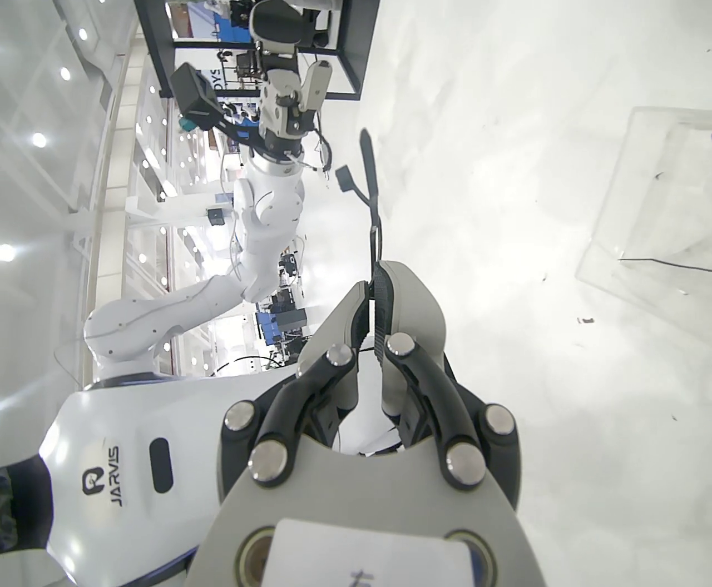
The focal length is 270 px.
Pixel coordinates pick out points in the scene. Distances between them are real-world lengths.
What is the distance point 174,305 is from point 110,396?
7.32 inches

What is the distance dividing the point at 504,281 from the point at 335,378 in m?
0.23

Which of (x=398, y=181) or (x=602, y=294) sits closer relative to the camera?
(x=602, y=294)

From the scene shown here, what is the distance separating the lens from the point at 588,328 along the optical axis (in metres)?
0.20

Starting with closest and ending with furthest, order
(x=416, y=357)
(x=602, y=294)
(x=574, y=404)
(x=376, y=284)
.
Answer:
1. (x=416, y=357)
2. (x=376, y=284)
3. (x=602, y=294)
4. (x=574, y=404)

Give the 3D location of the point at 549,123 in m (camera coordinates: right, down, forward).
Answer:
(0.136, -0.117, 0.194)

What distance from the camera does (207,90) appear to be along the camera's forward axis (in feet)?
0.85

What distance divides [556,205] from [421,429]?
0.678 ft

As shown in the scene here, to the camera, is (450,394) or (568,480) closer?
(450,394)

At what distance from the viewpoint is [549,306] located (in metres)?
0.22

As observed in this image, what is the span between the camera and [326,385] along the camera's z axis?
0.245 feet

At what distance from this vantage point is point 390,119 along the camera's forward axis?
379mm

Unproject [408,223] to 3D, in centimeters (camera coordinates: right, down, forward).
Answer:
(6.3, -8.5, 39.2)

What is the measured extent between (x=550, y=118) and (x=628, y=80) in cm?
5.0

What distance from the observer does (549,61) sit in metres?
0.18

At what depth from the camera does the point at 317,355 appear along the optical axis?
0.287 feet

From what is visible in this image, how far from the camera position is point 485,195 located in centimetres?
26.0
